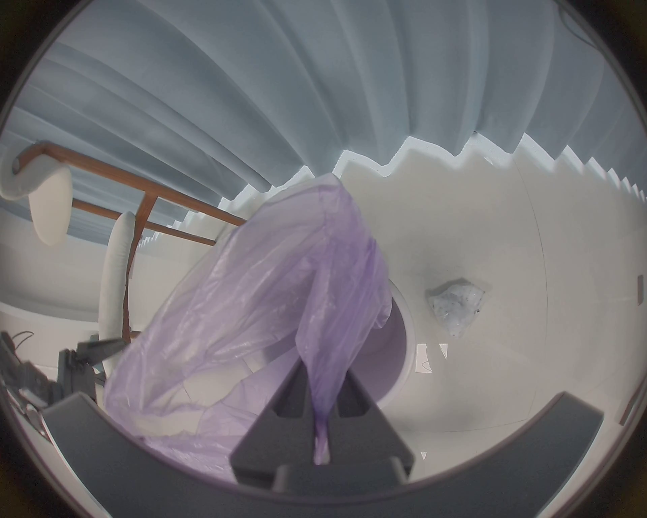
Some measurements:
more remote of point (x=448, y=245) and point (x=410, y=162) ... point (x=410, y=162)
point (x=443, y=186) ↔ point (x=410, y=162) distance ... 12.4 centimetres
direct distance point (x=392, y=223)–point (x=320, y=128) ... 32.2 centimetres
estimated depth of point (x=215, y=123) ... 31.8 centimetres
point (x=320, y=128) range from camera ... 39.9 centimetres
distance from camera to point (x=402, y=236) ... 42.7 centimetres
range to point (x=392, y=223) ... 44.4 centimetres
